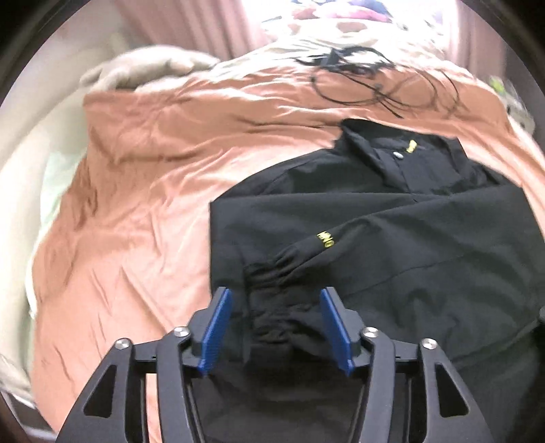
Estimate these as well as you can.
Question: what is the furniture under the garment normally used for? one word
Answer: Sleeping

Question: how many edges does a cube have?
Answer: 12 edges

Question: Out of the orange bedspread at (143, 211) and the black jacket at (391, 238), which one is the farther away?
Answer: the orange bedspread

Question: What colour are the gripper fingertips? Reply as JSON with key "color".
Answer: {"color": "blue"}

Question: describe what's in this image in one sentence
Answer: A partly folded black jacket lies on a peach-coloured bedspread with a tangle of dark cables behind it, and two black grippers with blue fingertips reach in from the bottom.

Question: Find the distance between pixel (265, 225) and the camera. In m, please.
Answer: 0.241 m

